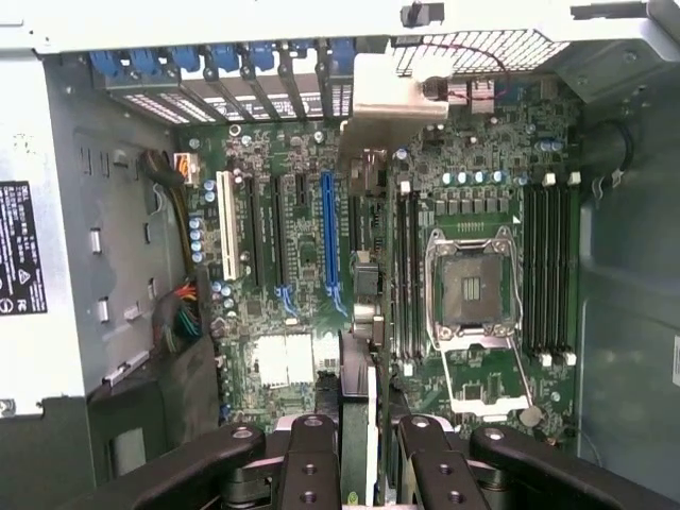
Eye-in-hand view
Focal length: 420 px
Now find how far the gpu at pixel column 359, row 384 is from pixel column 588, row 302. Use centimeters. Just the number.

28.7

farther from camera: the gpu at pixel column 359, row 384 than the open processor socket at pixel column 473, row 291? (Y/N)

N.

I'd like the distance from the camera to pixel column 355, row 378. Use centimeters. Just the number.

13.5

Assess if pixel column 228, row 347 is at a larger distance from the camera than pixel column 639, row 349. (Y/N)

Y.

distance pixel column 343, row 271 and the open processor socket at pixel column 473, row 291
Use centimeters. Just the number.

11.0

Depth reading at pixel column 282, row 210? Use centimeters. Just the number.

33.7

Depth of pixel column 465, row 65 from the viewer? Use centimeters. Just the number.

27.5

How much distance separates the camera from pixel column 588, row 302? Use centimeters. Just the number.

34.0

